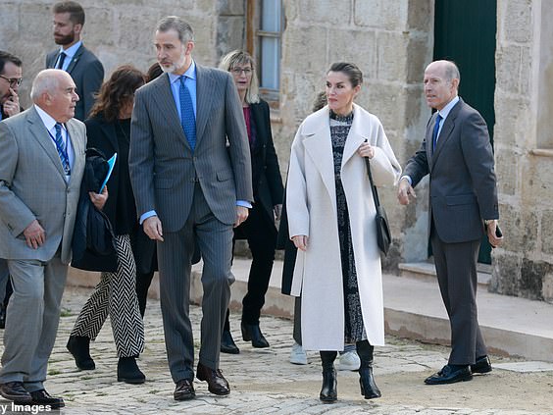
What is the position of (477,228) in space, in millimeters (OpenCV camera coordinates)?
(1177, 121, 12621)

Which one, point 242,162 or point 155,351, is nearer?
point 242,162

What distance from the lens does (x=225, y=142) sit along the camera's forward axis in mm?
12046

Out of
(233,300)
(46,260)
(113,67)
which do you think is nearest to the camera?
(46,260)

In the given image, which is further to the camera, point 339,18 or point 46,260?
point 339,18

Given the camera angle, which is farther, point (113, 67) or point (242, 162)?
point (113, 67)

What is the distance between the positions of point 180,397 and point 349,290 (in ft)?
3.68

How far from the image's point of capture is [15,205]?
11117 millimetres

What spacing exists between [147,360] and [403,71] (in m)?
3.96

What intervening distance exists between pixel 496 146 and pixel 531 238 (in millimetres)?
769

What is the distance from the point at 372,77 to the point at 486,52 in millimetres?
1110

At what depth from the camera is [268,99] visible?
62.3 ft

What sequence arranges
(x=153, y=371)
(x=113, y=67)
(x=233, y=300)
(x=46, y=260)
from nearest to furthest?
(x=46, y=260) < (x=153, y=371) < (x=233, y=300) < (x=113, y=67)

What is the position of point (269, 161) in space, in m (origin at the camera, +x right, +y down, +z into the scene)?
(-0.05, -0.31, 14.30)

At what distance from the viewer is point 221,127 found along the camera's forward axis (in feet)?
39.3

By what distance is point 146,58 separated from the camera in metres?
20.0

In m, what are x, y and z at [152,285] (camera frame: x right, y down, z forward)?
(-1.02, 0.65, 17.73)

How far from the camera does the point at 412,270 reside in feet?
55.6

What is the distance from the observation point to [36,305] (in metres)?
11.3

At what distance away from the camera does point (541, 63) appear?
15.1 m

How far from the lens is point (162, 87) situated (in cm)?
1192

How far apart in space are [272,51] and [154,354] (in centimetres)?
542

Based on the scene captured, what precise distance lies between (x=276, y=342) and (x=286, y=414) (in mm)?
3578
